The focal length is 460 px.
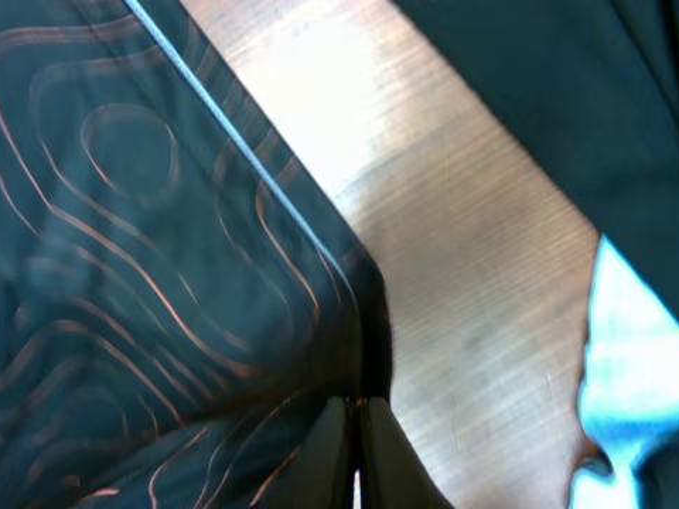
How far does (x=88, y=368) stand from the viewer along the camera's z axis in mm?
237

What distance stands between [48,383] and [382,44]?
23.5cm

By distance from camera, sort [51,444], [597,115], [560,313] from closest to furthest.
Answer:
1. [597,115]
2. [560,313]
3. [51,444]

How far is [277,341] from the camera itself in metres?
0.225

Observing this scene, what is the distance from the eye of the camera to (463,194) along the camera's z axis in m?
0.206

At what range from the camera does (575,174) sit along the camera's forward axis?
0.197 m

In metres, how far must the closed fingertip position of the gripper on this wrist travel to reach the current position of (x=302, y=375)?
0.138

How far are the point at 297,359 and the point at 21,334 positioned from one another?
141 millimetres

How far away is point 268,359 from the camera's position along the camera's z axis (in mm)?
228

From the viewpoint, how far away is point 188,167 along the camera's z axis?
0.701 feet

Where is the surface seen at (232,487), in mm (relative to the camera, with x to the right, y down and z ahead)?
(-56, 123, 243)

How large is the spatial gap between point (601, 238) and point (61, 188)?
0.252m

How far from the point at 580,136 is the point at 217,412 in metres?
0.217

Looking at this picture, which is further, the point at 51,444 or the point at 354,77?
the point at 51,444

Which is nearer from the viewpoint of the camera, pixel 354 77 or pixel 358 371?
pixel 354 77

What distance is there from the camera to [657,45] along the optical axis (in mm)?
175

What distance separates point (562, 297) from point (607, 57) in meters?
0.106

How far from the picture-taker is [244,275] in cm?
22.1

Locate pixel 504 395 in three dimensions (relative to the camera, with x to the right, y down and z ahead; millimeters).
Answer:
(82, 70, 224)

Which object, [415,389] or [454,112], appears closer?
[454,112]

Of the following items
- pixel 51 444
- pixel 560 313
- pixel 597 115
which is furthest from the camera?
pixel 51 444

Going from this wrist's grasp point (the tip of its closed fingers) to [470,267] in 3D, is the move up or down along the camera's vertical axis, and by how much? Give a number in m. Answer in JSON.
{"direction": "up", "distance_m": 0.028}

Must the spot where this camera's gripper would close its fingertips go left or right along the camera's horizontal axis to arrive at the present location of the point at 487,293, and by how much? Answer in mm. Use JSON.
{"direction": "right", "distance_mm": 67}

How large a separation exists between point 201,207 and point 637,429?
23.4 centimetres

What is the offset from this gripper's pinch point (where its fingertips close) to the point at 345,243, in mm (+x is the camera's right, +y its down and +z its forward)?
(0, -39, 120)

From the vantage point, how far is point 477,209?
20.7cm

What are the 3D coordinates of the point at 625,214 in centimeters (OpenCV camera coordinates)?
(12.6, -1.8, 19.6)
